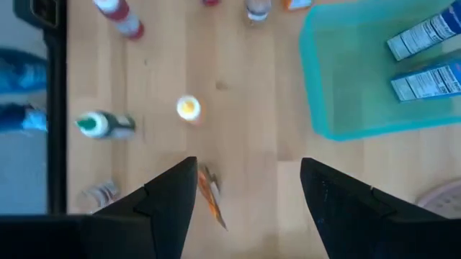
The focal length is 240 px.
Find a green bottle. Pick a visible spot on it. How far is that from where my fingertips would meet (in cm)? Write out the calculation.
Where the fingertips would meet: pixel (252, 167), depth ~ 10.9 cm
Green bottle: pixel (101, 125), depth ~ 27.5 cm
Forward = object depth - fingertip depth = 27.5 - 10.9 = 16.6 cm
Right of the fingertips ~ -16.1 cm
Down from the fingertips ~ -2.1 cm
Distance = sqrt(forward**2 + right**2 + down**2) = sqrt(16.6**2 + (-16.1)**2 + (-2.1)**2) = 23.2 cm
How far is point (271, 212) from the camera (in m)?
0.367
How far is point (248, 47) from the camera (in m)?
0.375
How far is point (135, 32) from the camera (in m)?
0.353
